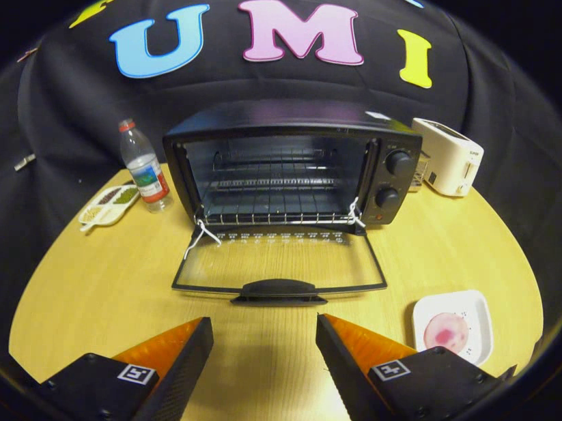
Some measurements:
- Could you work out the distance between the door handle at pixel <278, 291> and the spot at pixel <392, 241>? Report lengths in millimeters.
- 210 millimeters
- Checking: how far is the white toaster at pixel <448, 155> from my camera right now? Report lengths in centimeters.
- 35.3 centimeters
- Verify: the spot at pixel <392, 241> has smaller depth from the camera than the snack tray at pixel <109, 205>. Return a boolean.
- true
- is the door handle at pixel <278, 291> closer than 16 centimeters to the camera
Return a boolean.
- false
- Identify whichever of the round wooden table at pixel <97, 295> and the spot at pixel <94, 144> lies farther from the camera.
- the spot at pixel <94, 144>
